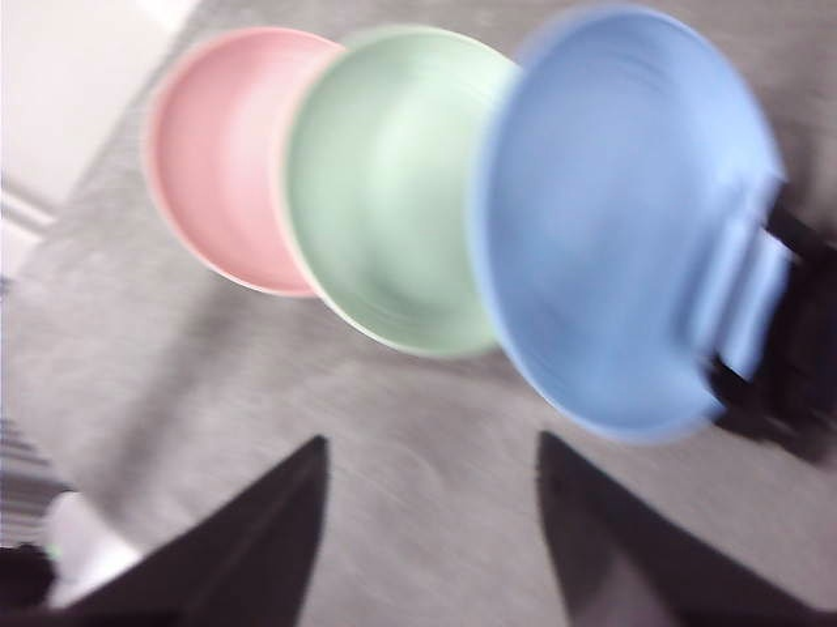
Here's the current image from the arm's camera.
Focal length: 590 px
1. I need to center on the blue plate at column 629, row 176. Shift left or right?
A. right B. left
A
2. Hey, is the pink plate at column 222, row 111 within 100 cm of your fingertips right now?
A. No B. Yes
B
3. Project the fingertip-to-green plate at column 390, row 124 vector onto the approach axis: how long is it?
A. 48.0 cm B. 28.1 cm
B
